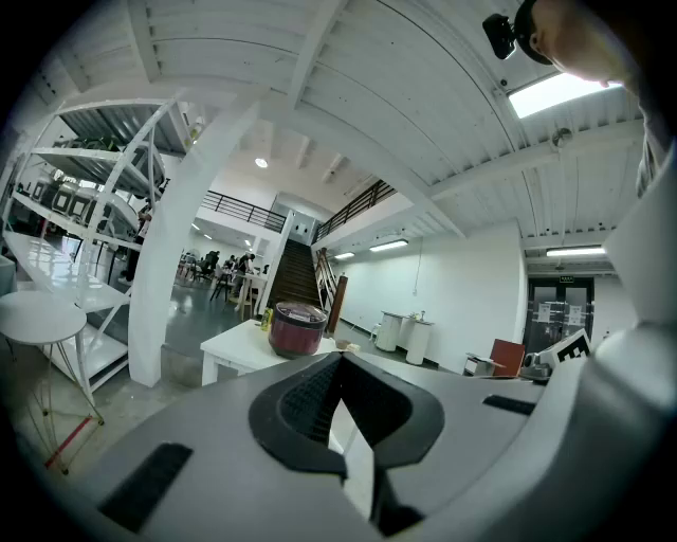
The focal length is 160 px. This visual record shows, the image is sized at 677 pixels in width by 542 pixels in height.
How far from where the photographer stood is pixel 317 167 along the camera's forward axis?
22.405 ft

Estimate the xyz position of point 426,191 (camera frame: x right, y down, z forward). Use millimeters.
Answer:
(1242, -1166, 1923)

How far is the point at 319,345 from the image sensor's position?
3.286ft

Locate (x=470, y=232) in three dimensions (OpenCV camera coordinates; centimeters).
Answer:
(245.2, -77.9, 242.3)

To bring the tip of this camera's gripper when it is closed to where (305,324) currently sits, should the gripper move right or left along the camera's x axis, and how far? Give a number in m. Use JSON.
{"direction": "left", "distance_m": 0.143}

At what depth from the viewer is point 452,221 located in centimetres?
224.4

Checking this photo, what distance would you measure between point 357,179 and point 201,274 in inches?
302.02

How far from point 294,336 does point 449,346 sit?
111.26 inches

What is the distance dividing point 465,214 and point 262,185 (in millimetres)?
7668

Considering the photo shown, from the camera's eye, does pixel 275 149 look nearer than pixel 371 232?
No

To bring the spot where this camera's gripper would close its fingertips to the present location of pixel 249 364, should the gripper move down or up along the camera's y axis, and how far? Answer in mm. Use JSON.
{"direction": "down", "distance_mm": 306}

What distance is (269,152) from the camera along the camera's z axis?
19.241 feet

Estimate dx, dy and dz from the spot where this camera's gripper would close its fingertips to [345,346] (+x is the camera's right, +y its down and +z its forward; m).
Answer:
(0.040, 0.416, 0.872)

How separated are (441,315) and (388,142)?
2.86 meters

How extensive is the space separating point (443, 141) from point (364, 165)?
952mm

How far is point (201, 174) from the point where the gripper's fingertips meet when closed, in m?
1.54

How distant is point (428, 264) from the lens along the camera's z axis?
3.12 meters

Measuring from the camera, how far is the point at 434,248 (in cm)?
309.1

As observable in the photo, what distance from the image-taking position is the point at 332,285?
4075mm

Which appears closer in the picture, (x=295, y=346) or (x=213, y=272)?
(x=295, y=346)

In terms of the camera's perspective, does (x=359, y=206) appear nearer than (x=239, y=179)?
Yes

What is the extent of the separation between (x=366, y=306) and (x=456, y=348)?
2.68 metres

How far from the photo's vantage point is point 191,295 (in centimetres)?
271.7

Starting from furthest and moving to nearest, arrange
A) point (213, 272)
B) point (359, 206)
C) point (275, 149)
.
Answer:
1. point (275, 149)
2. point (213, 272)
3. point (359, 206)

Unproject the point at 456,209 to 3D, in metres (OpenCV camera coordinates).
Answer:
(1.937, -1.068, 2.161)

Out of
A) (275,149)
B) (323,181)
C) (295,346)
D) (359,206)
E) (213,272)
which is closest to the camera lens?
(295,346)

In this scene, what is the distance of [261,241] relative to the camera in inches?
256.27
